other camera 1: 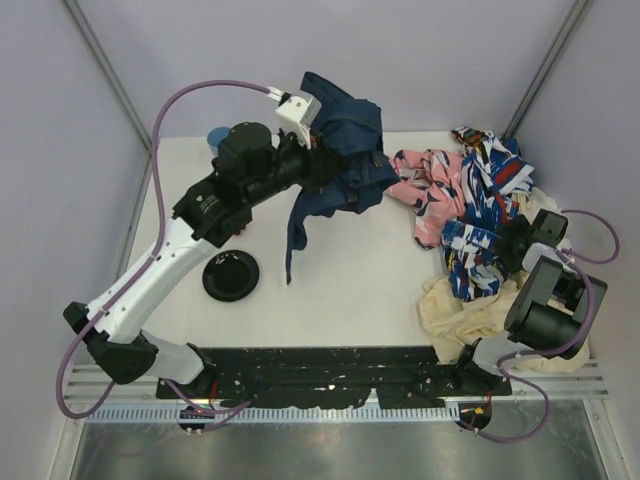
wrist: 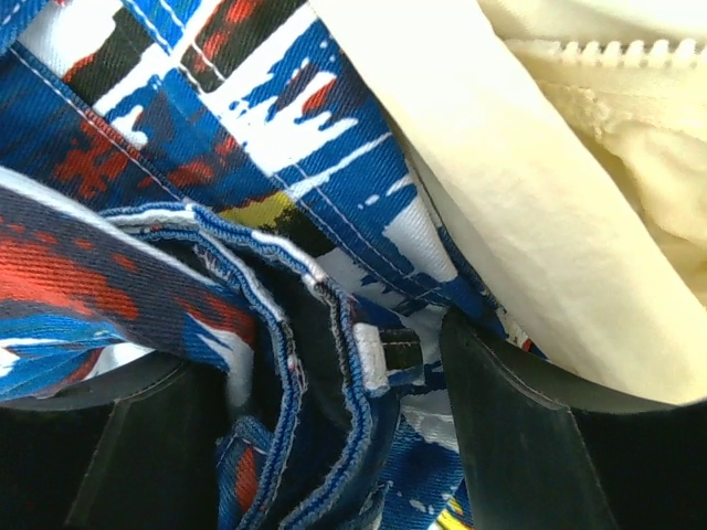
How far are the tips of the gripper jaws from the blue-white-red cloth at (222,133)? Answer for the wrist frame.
approx. 3.0 inches

